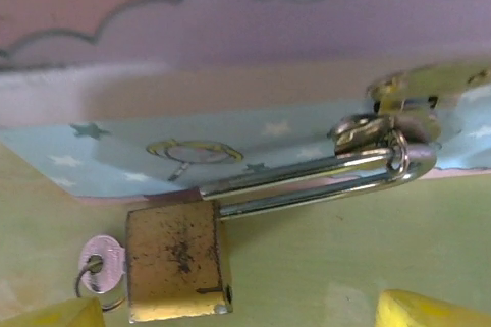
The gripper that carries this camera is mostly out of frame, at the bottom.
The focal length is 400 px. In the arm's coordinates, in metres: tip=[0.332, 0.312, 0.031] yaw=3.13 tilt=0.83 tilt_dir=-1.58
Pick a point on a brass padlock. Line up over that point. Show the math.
Brass padlock: pixel (178, 265)
Going straight down, the gripper lands at: (239, 315)
Gap right in the image ≈ -0.015 m
Gap up in the image ≈ 0.012 m
Image right, in the arm's axes = (cos(yaw), sin(yaw)) = (cos(3.13), sin(3.13)) = (-1.000, 0.012)
Image up, in the arm's axes = (-sin(yaw), cos(yaw)) = (-0.012, -1.000)
Move = gap right × image right + gap up × image up = -0.015 × (-1.000, 0.012) + 0.012 × (-0.012, -1.000) = (0.015, -0.012) m
Target = tip + move = (0.332, 0.312) + (0.015, -0.012) = (0.347, 0.300) m
Length of the move = √(0.015² + (-0.012)²) = 0.019 m
Lined up before the move (within 0.02 m)? 0.019 < 0.02, so yes
